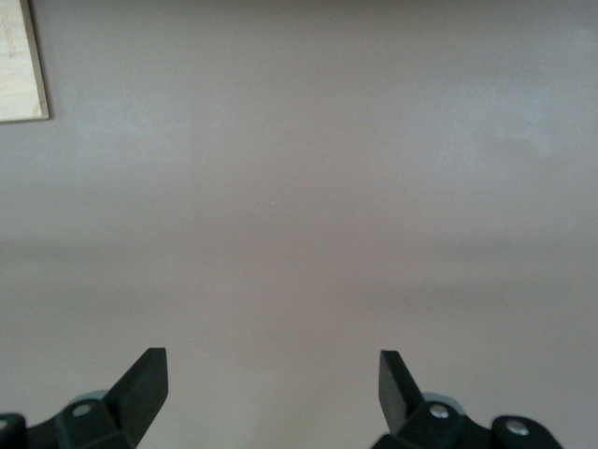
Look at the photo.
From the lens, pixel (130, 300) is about 24.3 inches away.
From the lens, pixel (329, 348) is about 24.9 inches away.
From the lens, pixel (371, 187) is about 23.0 inches away.
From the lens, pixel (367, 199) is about 23.1 inches away.
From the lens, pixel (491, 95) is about 21.9 inches away.
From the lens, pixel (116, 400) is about 4.5 inches away.
